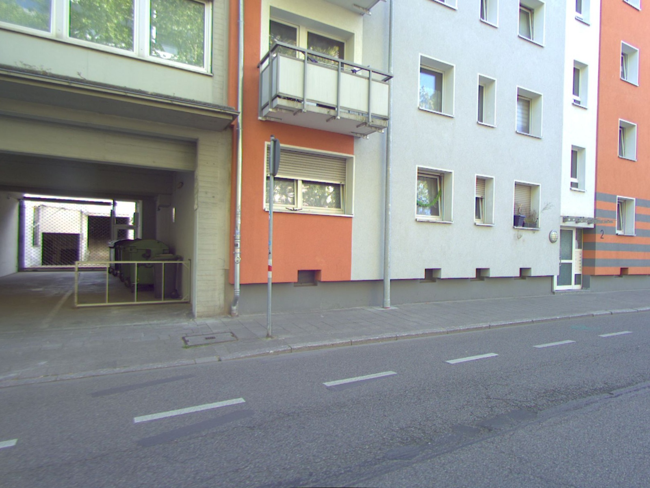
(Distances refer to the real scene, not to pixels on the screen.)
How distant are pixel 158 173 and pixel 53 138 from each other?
506 centimetres

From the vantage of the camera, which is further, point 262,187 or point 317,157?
point 317,157

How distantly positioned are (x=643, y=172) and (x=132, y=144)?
18093mm

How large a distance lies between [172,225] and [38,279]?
4.98m

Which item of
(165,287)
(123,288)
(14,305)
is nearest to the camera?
(14,305)

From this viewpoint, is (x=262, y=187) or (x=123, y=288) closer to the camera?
(x=262, y=187)

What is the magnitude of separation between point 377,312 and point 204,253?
378 cm

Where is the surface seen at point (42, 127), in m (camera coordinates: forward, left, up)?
(7.08, 4.89, 1.93)

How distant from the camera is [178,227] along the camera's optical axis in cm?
1090

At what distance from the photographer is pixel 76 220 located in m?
27.4

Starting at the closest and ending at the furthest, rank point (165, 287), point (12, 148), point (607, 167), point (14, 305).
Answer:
1. point (12, 148)
2. point (14, 305)
3. point (165, 287)
4. point (607, 167)

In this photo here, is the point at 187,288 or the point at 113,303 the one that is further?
the point at 187,288

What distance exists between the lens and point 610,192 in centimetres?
1454

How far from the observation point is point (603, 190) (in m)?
14.2

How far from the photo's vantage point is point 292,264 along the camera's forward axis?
8.58 m

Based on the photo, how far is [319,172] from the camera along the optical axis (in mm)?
9205

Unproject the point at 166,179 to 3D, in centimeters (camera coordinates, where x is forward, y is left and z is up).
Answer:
(1238, 483, 189)

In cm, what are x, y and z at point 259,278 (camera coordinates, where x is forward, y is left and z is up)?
(824, 135, -68)

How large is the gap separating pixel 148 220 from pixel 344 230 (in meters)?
11.4

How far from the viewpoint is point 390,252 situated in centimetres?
977

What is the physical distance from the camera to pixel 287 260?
851cm

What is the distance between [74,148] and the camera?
7357 millimetres

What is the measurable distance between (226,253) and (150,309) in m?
1.83
